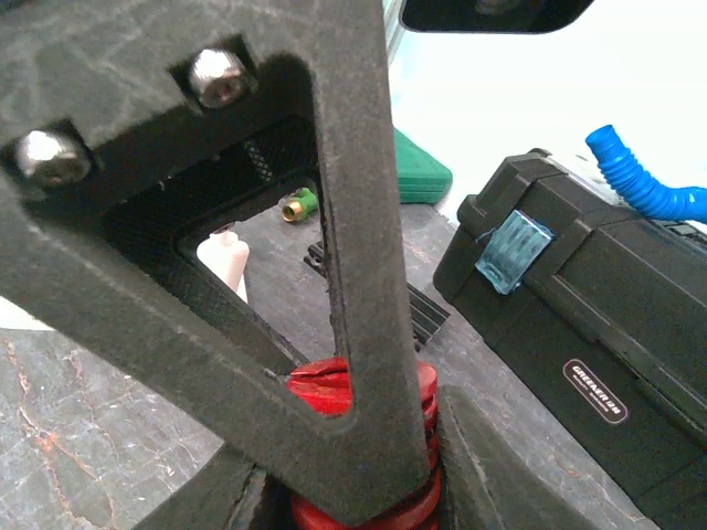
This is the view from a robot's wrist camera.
Query: If I'm looking through this camera, how far away is the spot at pixel [113, 423] (millimetres)?
Result: approx. 252 mm
Query: If I'm looking through this camera, how far away is the spot at pixel [156, 248] (millimetres)?
Result: approx. 99 mm
Query: If I'm looking through this camera, how far away is the spot at pixel [242, 201] (millimetres)?
Result: approx. 103 mm
Query: If I'm looking through this camera, how far away is the spot at pixel [417, 133] (millimetres)?
Result: approx. 756 mm
Query: If I'm looking through this camera, how far away is the spot at pixel [521, 389] (millimetres)?
Result: approx. 419 mm
Query: If I'm looking through this camera, how far away is the spot at pixel [588, 491] (millimetres)?
Result: approx. 349 mm
Query: In this image, is the spot at pixel [466, 369] over 800 mm away from the camera? Answer yes or no.
Result: no
Query: what is distance between the spot at pixel [113, 423] and the spot at pixel [242, 201]
Answer in millimetres.
Result: approx. 217 mm
